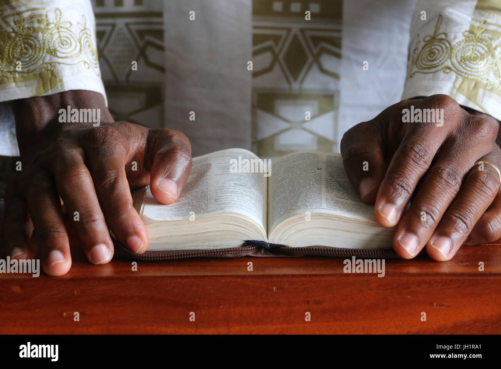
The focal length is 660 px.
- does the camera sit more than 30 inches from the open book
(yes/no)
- no
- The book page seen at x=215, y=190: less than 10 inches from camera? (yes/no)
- no
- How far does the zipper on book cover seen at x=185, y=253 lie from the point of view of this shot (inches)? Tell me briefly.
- About 15.2 inches from the camera.
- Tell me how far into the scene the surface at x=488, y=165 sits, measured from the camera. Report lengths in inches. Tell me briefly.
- About 15.7 inches.
